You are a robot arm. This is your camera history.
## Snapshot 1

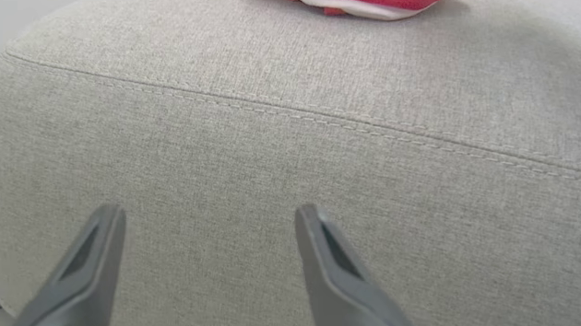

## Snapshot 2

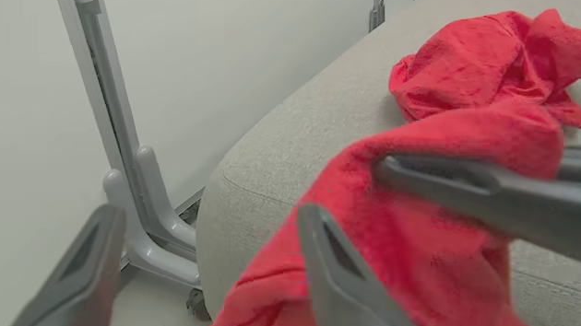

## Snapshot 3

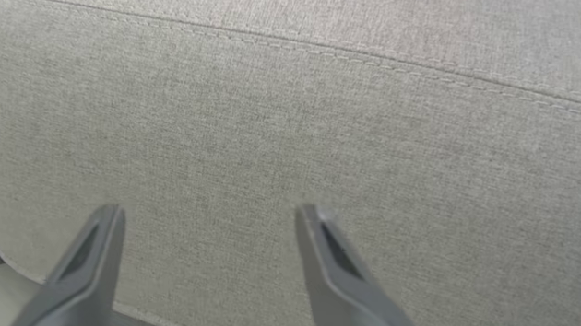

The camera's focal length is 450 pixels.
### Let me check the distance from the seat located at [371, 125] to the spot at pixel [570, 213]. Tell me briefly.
Around 0.095 m.

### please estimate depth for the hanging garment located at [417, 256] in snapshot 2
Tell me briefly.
Estimated at 0.135 m.

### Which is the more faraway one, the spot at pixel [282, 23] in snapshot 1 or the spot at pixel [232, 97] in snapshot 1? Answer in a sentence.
My answer is the spot at pixel [282, 23] in snapshot 1.

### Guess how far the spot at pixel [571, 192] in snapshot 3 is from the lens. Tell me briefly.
About 0.216 m.

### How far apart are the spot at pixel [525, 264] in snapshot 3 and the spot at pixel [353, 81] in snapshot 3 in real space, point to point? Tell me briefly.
Just about 0.120 m.

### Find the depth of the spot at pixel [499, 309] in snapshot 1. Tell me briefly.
Maybe 0.238 m.

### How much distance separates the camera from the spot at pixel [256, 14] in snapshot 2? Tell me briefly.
Somewhere near 0.990 m.

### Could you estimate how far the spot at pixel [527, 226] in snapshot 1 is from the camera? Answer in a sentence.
The spot at pixel [527, 226] in snapshot 1 sits about 0.228 m away.

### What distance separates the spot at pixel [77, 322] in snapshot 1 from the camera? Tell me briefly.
Looks like 0.072 m.

